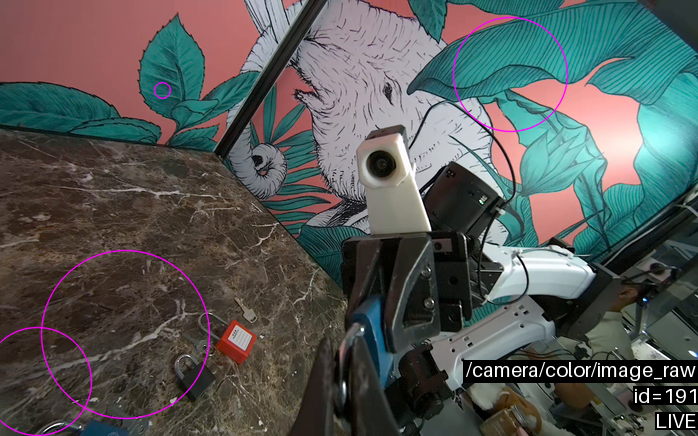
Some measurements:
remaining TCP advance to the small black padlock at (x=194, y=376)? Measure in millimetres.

Approx. 122 millimetres

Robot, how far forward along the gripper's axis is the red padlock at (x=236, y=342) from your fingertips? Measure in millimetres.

Approx. 178 millimetres

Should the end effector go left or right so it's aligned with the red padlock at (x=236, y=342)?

Left

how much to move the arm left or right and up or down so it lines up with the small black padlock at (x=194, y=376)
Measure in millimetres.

176 millimetres to the left, 214 millimetres down

